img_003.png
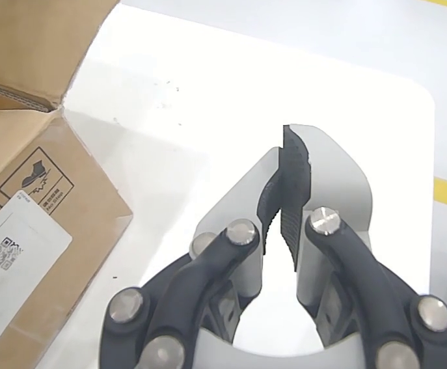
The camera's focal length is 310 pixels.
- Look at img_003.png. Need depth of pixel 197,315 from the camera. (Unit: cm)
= 7.2
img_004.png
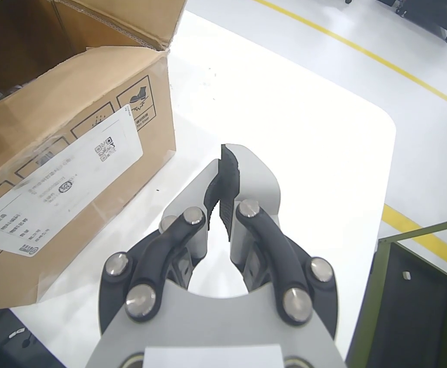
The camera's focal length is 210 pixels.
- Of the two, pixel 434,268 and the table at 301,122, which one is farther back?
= pixel 434,268
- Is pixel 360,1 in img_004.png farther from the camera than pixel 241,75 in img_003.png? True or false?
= true
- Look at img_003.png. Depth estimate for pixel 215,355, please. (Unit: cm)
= 6.5
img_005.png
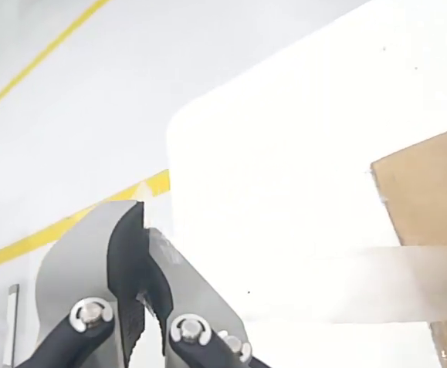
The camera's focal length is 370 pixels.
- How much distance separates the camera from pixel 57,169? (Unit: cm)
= 194.9
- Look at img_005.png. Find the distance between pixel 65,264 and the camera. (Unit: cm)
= 9.8
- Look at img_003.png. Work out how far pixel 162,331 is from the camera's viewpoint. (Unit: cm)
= 6.9
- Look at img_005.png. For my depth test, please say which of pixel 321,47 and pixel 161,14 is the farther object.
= pixel 161,14
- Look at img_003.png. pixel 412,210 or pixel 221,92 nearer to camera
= pixel 412,210
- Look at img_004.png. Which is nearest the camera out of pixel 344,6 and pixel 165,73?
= pixel 165,73
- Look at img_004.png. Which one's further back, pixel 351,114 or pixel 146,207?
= pixel 351,114
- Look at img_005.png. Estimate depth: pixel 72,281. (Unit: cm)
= 9.4
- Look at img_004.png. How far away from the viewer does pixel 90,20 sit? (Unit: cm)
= 17.4
